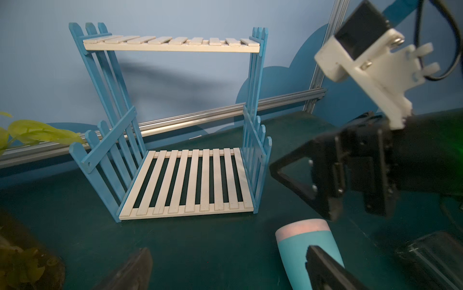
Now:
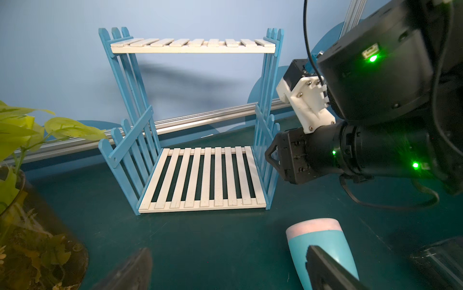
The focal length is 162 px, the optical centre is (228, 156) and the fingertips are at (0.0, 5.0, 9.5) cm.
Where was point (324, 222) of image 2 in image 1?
[313, 223]
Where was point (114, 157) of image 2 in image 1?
[88, 162]
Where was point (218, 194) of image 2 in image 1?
[204, 199]
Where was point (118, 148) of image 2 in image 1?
[93, 152]
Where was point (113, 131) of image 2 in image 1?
[87, 134]
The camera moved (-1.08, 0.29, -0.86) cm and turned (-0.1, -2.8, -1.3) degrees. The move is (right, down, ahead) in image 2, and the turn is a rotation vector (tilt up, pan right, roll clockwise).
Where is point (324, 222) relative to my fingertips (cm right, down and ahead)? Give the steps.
In image 1: (313, 223)
Lens distortion: small
With the camera's turn undone = (313, 223) rotated by (0.1, 2.8, 1.3) degrees = (322, 227)
Shift in y = 227 − 222 = 5 px, too small to triangulate
Depth by eye ≈ 24.5 cm
Right of the camera ≈ 14.6 cm
Down from the camera ≈ 9.2 cm
From the fingertips = (right, down, depth) − fingertips = (14.6, 9.2, 24.5) − (0.0, 5.0, 9.5) = (14.6, 4.2, 15.0) cm
Would the fingertips close on that exact spot? no
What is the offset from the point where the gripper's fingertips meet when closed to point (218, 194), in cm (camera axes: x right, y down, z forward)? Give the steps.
In image 1: (204, 199)
Lens distortion: small
With the camera's turn undone = (204, 199) rotated by (0.1, 2.8, 1.3) degrees = (211, 198)
Shift in x = 211 − 218 = -7 px, too small to triangulate
Depth by eye ≈ 35.3 cm
Right of the camera ≈ -2.2 cm
Down from the camera ≈ 7.8 cm
From the fingertips = (right, down, depth) − fingertips = (-2.2, 7.8, 35.3) − (0.0, 5.0, 9.5) = (-2.2, 2.8, 25.8) cm
Would the fingertips close on that exact spot? no
